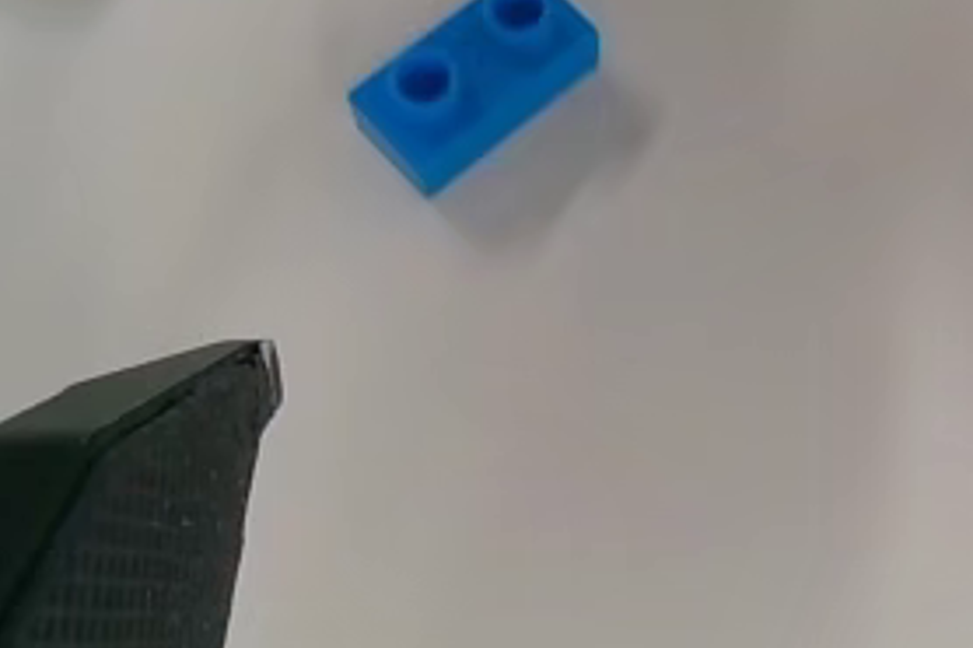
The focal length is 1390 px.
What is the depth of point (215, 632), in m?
0.090
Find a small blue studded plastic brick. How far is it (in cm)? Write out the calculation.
Pixel: (453, 96)
Edge pixels: (383, 150), (571, 5)
Apparent size = √((571 − 383)² + (150 − 5)²) = 237 px
Actual size ≈ 3.4 cm
Distance = focal length × actual size / apparent size = 1390 × 3.4 / 237 = 19.9 cm
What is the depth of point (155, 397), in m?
0.083
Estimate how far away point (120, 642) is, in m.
0.074
